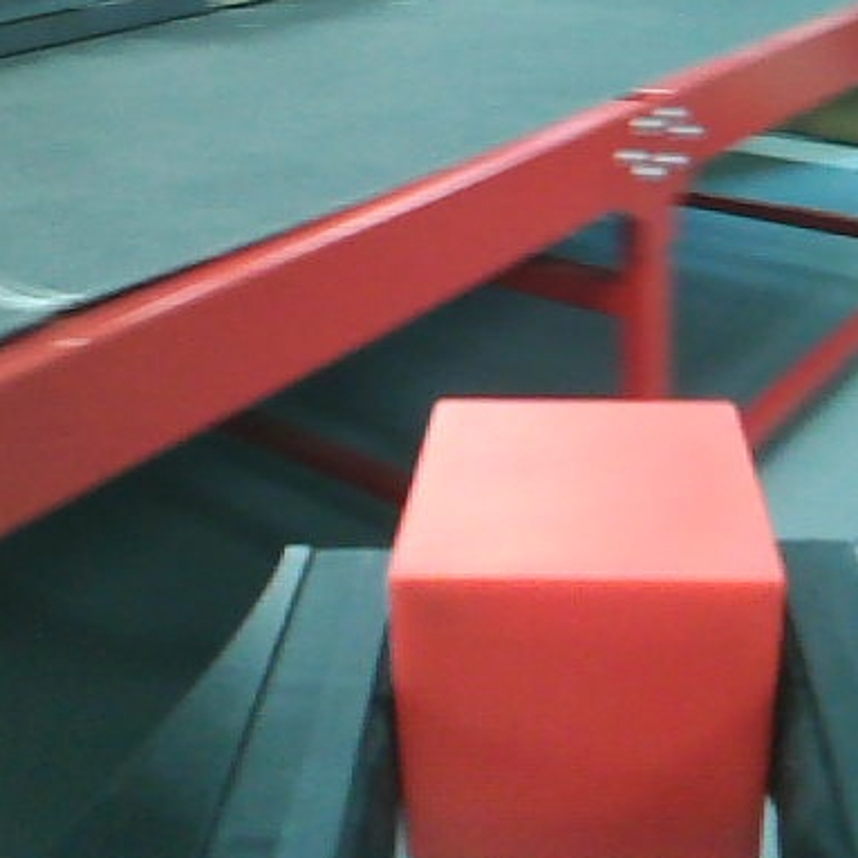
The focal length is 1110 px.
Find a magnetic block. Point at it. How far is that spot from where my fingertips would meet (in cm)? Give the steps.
Where the fingertips would meet: at (572, 591), depth ≈ 12.0 cm
Magnetic block: at (588, 648), depth ≈ 9.7 cm
Forward = object depth − fingertip depth = 9.7 − 12.0 = -2.3 cm
Right of the fingertips ≈ 0.1 cm
Down from the fingertips ≈ -0.1 cm
Straight-line distance = √(forward² + right² + down²) = √((-2.3)² + 0.1² + (-0.1)²) = 2.3 cm
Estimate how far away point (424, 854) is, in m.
0.109
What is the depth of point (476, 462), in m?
0.110
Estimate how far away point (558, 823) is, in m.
0.104
